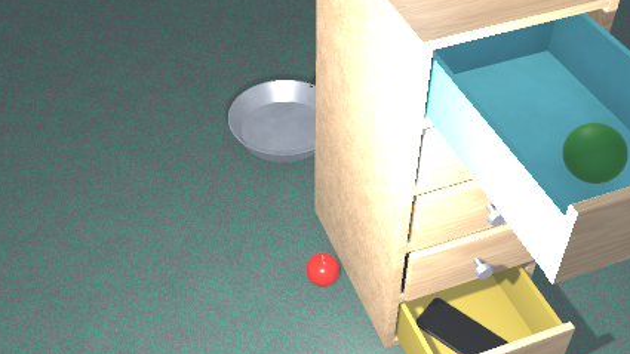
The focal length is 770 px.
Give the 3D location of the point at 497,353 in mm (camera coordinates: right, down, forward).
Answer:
(265, 255, 1165)

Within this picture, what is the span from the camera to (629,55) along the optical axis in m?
0.894

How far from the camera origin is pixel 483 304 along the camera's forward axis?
134.7cm

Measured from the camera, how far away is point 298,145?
1.626 meters

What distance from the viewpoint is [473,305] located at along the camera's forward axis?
134.5 cm

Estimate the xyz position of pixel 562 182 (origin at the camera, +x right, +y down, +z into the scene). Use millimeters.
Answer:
(274, 5, 870)

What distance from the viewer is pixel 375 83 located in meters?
1.020

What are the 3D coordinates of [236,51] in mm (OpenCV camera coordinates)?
(-192, -309, 1859)

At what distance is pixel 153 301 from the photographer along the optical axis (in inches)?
53.60

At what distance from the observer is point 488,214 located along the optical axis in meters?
1.118

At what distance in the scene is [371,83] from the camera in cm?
103.5

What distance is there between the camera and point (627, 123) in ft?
3.051
